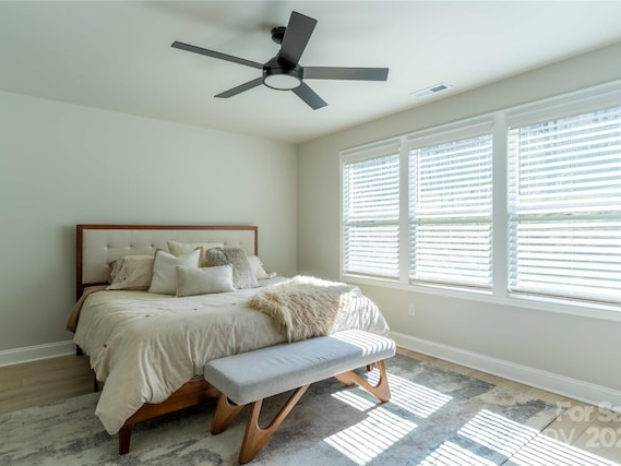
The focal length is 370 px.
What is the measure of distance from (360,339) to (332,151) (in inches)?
113

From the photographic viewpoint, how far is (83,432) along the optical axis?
225cm

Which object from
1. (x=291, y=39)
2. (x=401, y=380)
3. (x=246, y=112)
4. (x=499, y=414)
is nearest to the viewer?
(x=291, y=39)

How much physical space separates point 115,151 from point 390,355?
3.45 m

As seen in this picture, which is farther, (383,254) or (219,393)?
(383,254)

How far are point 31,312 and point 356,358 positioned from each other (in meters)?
3.21

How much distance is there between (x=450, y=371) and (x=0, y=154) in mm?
4469

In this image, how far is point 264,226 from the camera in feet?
16.6

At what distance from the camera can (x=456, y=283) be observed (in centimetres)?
344

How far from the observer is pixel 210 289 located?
10.5 feet

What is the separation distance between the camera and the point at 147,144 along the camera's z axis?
415cm

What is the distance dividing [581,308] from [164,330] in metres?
2.82

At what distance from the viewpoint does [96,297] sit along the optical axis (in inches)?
122

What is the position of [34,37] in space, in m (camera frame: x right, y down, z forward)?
(-1.81, -1.28, 2.46)

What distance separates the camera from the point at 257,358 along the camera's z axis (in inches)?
85.9

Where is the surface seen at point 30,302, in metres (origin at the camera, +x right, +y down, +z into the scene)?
(-2.67, 0.67, 3.57)

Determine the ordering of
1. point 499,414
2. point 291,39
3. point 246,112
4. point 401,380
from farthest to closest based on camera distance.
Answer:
point 246,112 > point 401,380 > point 499,414 > point 291,39

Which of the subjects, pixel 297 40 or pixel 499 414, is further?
pixel 499 414

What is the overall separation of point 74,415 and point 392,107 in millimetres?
3706

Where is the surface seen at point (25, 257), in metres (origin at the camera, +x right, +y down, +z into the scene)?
(-2.68, 0.23, 3.53)

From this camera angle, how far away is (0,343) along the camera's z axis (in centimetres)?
345

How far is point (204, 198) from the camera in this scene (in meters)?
4.55

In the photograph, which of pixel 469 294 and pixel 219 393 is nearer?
pixel 219 393
